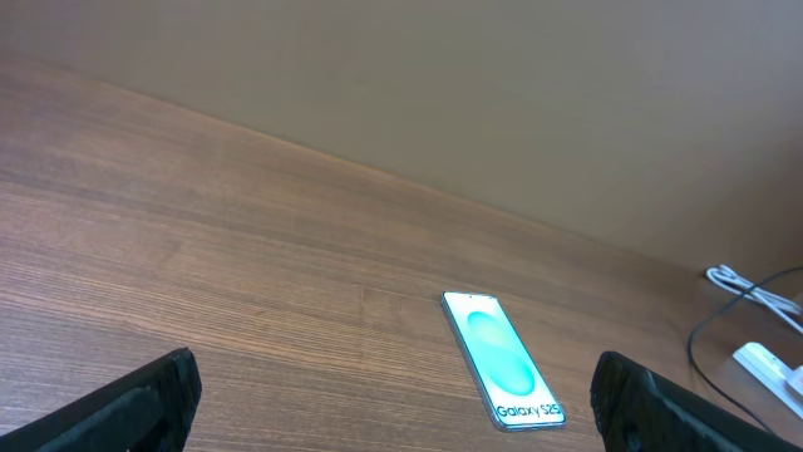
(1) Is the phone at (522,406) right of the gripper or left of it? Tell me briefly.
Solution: Right!
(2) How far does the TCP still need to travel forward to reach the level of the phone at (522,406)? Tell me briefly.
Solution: Roughly 161 millimetres.
